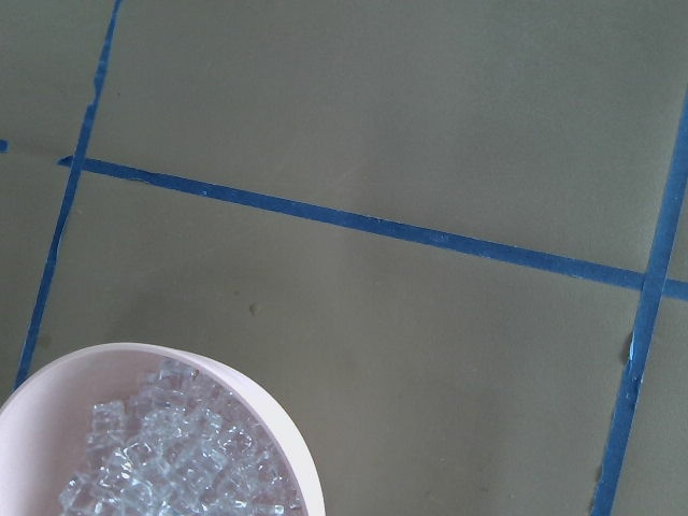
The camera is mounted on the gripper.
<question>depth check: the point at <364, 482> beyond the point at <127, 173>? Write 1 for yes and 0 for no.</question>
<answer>0</answer>
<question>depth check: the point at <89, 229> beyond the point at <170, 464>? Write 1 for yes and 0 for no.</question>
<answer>1</answer>
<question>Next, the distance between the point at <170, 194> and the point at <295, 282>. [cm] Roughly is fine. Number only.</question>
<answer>12</answer>
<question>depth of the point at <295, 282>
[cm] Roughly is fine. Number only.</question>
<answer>33</answer>
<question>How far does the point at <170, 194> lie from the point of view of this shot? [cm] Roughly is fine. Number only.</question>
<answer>36</answer>
